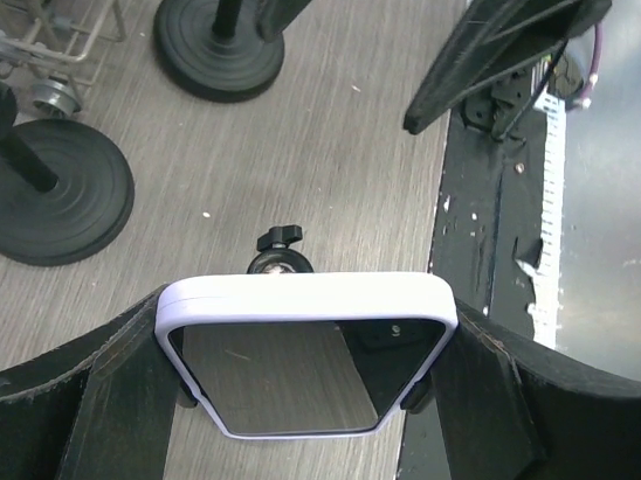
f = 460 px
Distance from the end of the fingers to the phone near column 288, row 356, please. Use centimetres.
3.3 centimetres
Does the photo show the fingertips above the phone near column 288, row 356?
yes
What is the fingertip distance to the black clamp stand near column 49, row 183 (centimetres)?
25.1 centimetres
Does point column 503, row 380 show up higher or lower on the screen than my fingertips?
lower
